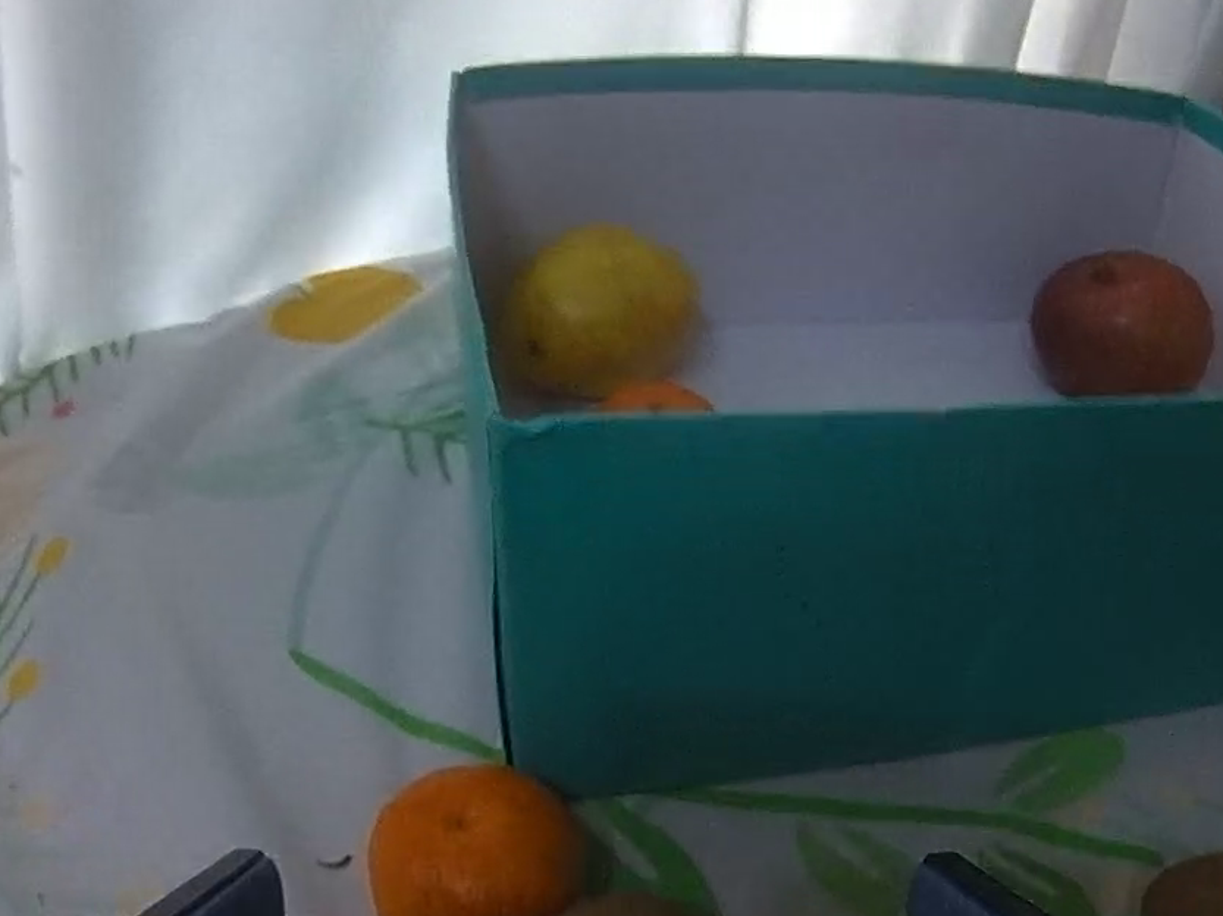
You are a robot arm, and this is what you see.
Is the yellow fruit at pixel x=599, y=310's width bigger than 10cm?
no
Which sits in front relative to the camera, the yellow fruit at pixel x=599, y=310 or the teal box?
the teal box
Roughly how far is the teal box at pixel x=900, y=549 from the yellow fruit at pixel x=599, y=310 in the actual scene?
about 16cm
